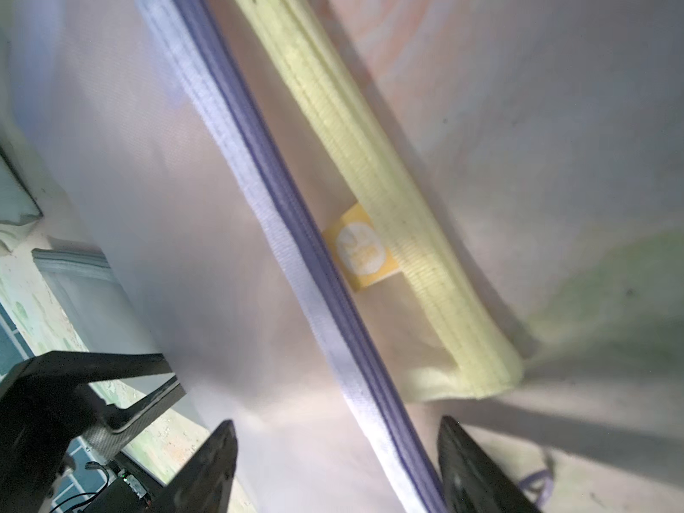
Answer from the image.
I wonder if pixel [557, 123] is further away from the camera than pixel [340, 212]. No.
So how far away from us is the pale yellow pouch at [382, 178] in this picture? Approximately 7.2 centimetres.
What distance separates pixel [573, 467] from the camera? Approximately 8.5 centimetres.
